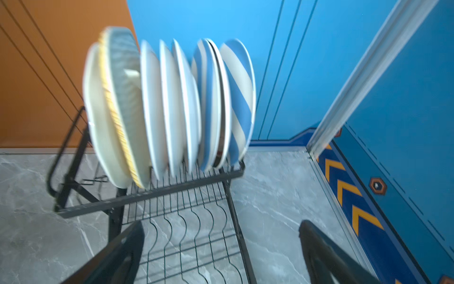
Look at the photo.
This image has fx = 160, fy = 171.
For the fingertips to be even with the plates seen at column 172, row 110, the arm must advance 11.1 cm.
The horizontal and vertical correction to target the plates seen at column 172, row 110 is 5.3 cm left and 3.2 cm up.
